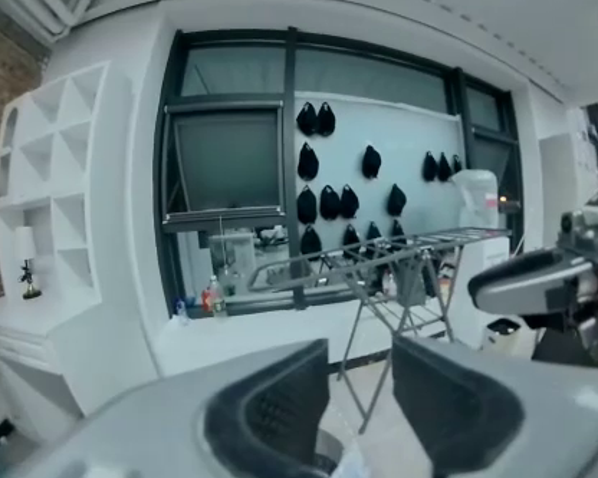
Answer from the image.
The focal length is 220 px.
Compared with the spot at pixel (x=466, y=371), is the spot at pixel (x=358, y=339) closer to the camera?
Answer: no
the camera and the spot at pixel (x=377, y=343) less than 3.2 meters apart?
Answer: yes
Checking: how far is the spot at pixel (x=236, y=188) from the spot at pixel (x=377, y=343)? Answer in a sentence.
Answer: As the crow flies, the spot at pixel (x=236, y=188) to the spot at pixel (x=377, y=343) is 1.49 meters.
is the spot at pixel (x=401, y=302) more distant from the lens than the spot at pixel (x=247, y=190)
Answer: no
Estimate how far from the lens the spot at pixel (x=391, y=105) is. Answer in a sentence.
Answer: The spot at pixel (x=391, y=105) is at a depth of 1.52 meters.
